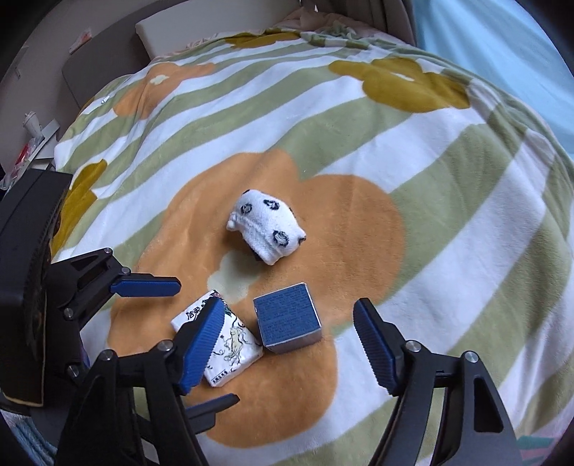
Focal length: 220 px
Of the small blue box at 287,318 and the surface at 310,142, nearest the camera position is the small blue box at 287,318.
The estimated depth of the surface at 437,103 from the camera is 20.5 cm.
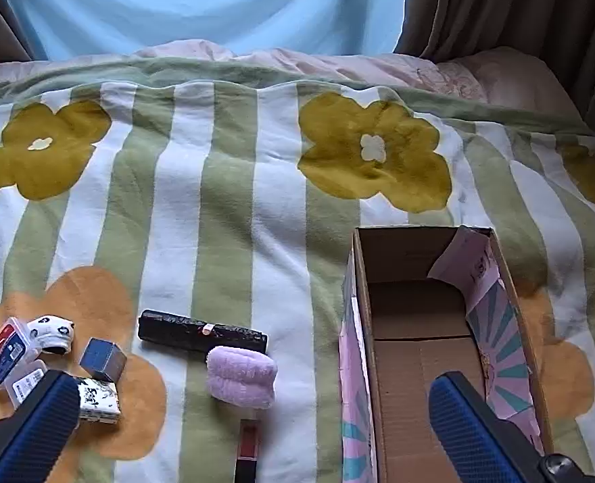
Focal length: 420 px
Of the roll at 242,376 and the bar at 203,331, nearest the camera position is the roll.
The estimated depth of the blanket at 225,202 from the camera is 53.8 cm.
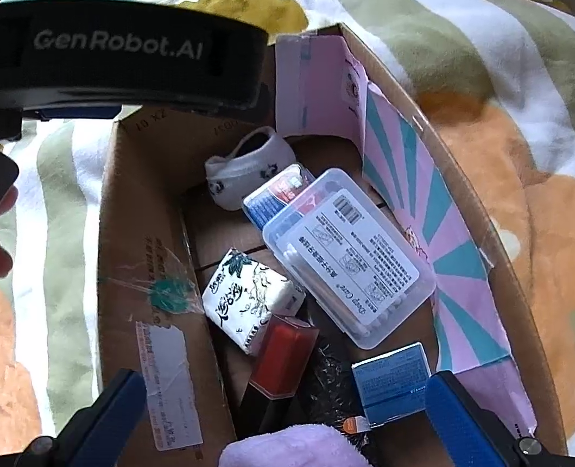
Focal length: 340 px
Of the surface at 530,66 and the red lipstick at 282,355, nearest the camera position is the red lipstick at 282,355.
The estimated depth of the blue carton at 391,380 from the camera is 14.7 cm.
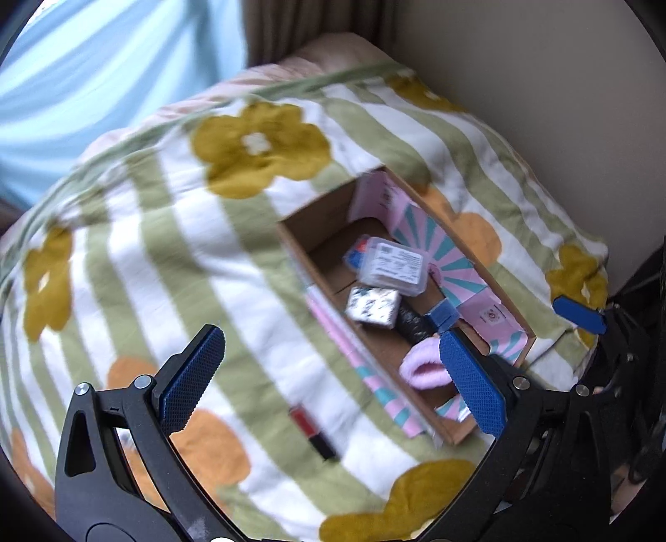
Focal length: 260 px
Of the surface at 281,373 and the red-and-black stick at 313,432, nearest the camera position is the red-and-black stick at 313,432.
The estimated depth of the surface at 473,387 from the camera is 7.6 cm.
